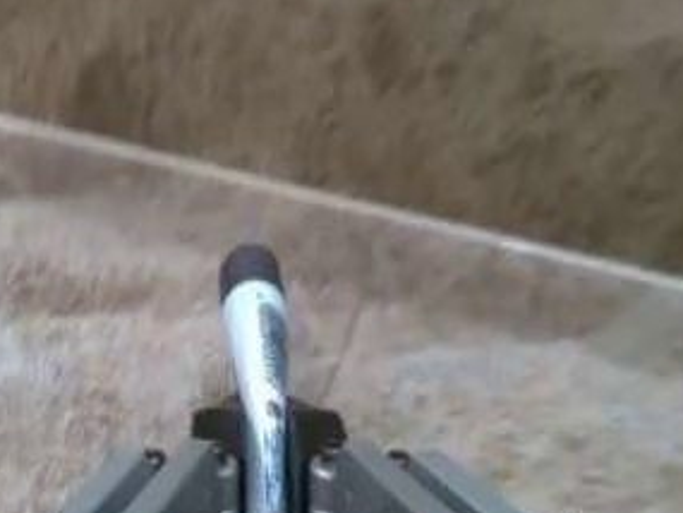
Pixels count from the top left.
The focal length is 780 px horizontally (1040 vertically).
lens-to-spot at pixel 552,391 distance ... 28.7cm
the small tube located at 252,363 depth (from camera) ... 21.0cm
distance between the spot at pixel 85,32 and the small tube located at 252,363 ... 18.3cm
